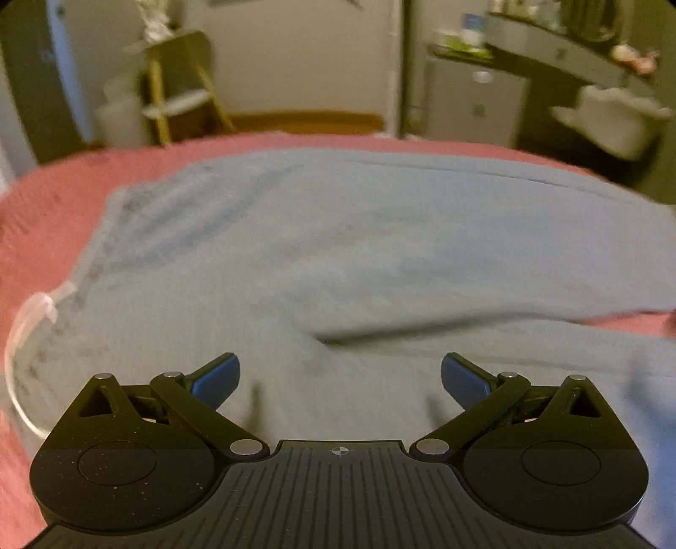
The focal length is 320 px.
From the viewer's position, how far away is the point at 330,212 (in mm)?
276

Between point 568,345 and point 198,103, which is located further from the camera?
point 198,103

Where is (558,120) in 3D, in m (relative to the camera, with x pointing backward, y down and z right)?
(-0.986, -0.691, 0.946)

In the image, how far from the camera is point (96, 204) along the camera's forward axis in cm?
30.4

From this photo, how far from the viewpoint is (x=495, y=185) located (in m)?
0.299

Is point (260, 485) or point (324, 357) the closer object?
point (260, 485)

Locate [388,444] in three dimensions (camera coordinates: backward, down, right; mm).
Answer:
(-62, 36, 11)

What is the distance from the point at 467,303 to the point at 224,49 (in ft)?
5.854

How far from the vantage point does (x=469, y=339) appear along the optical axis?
0.693ft

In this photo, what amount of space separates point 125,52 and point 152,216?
1.846 meters

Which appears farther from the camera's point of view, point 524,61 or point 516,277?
point 524,61

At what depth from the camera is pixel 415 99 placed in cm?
116.3

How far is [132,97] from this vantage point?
121.4cm

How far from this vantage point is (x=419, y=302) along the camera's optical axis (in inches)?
8.46

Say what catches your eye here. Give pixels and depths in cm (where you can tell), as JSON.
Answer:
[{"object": "drawstring", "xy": [25, 325]}, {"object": "bed", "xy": [42, 220]}, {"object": "pants", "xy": [338, 254], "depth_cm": 22.9}]

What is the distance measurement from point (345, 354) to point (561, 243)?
244mm

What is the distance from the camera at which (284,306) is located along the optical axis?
0.688ft

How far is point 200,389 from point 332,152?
0.980 ft
